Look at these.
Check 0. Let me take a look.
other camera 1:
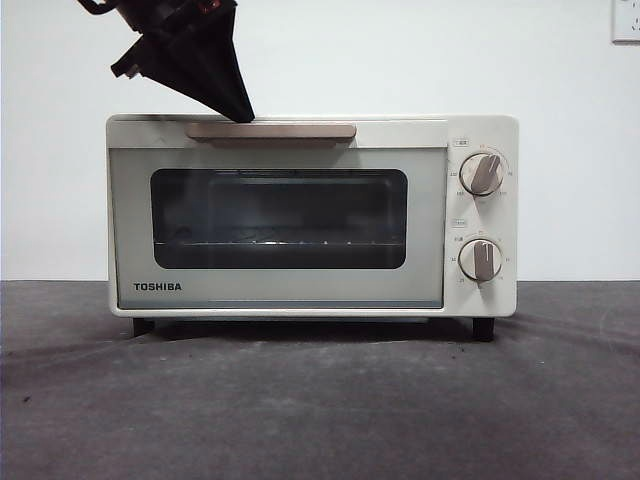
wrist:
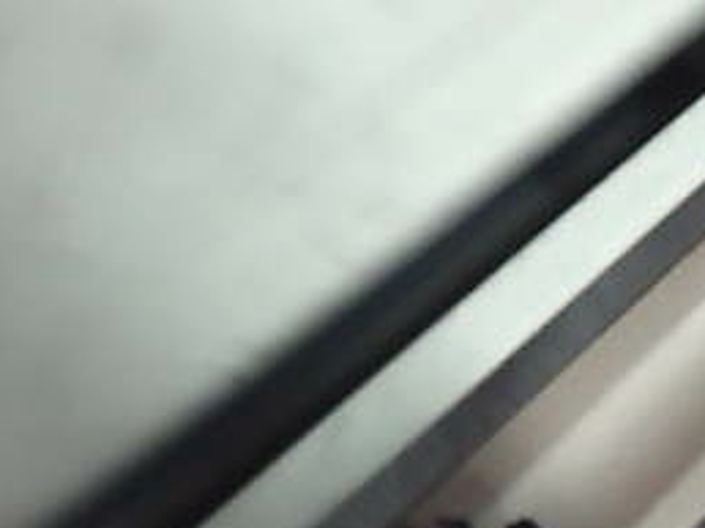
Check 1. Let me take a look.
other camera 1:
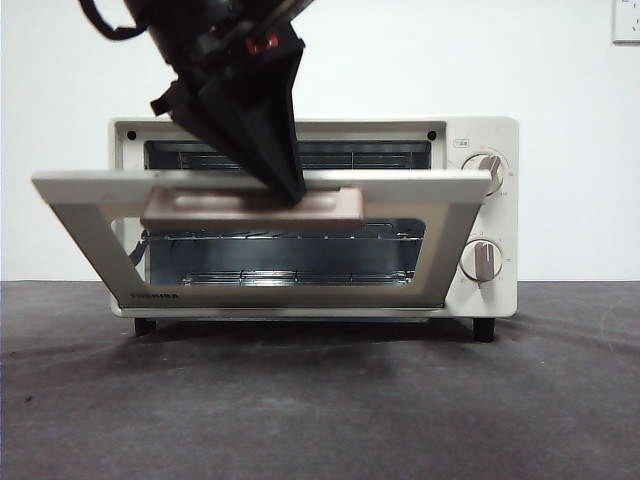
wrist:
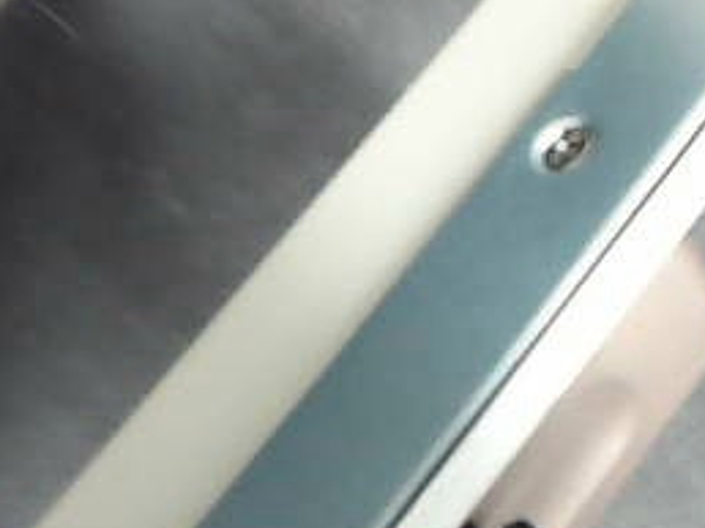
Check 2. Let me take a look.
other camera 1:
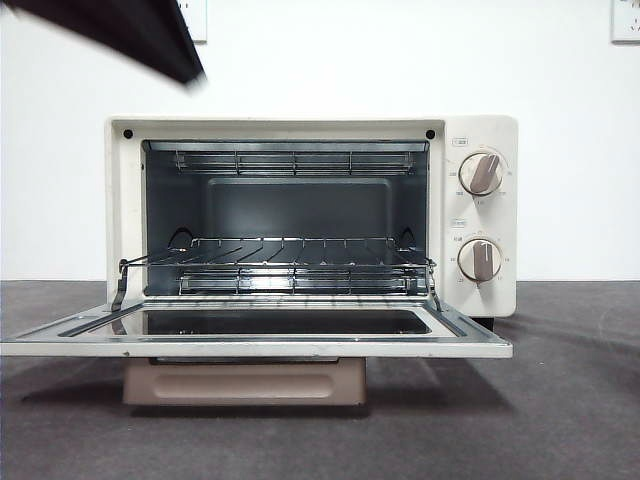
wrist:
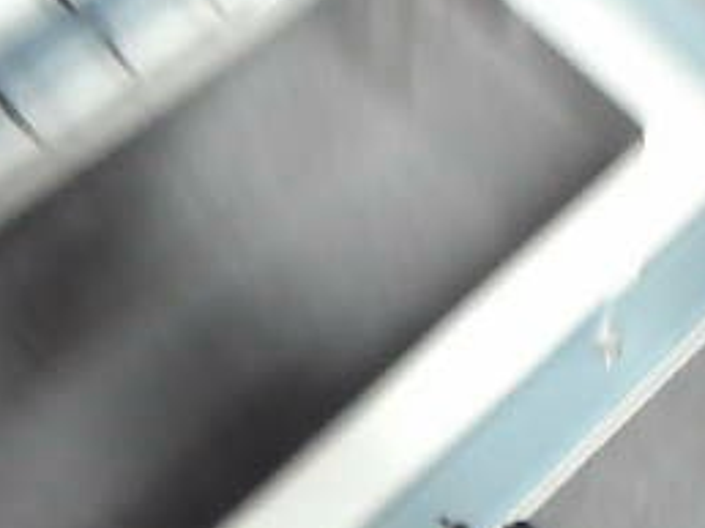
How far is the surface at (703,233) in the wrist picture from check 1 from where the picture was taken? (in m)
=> 0.26 m
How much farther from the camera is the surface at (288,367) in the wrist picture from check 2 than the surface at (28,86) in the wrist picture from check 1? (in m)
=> 0.06 m
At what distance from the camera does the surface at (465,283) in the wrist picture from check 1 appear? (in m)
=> 0.11 m
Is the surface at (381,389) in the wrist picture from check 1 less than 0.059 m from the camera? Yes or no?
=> No
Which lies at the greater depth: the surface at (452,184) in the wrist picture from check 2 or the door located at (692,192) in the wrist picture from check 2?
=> The surface at (452,184) in the wrist picture from check 2
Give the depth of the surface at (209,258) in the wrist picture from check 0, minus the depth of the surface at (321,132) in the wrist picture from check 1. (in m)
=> -0.14 m
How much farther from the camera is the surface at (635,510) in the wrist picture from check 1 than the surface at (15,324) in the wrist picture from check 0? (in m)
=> 0.13 m
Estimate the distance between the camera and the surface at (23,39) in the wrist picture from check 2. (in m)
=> 0.31 m
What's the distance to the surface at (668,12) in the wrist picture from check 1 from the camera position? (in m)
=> 0.11 m
